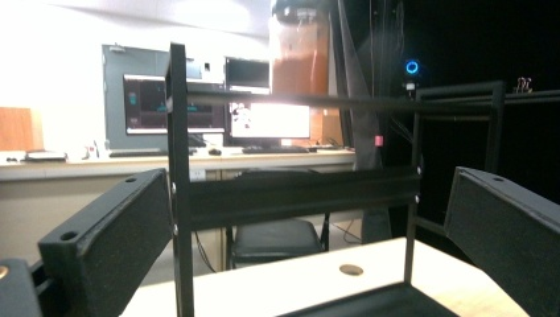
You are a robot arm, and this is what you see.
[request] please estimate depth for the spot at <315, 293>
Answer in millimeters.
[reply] 462 millimeters
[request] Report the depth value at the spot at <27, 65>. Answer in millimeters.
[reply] 2871 millimeters
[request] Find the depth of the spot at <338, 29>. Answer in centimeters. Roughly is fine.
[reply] 169 centimeters
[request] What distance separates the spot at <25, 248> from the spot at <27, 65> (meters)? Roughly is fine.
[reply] 2.54 meters
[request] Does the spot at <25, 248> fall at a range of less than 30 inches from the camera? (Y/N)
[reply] N
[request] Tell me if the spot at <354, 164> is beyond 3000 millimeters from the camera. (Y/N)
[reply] N
